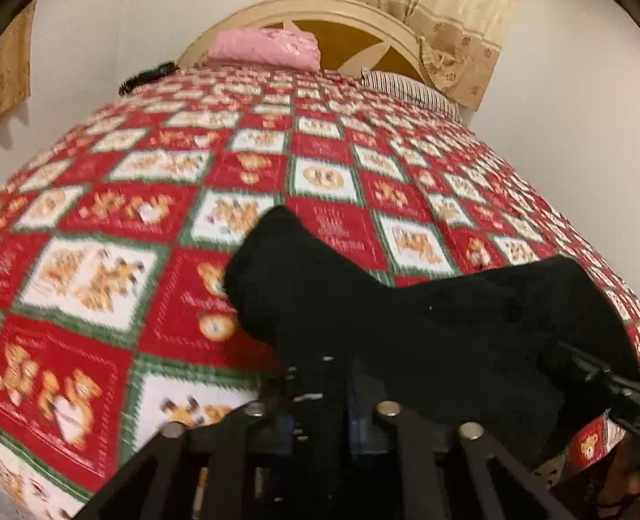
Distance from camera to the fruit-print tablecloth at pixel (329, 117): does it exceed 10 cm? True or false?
No fruit-print tablecloth in this image.
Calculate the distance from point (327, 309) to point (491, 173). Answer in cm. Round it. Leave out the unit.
76
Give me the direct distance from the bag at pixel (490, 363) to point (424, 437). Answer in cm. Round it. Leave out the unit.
Not in the image.
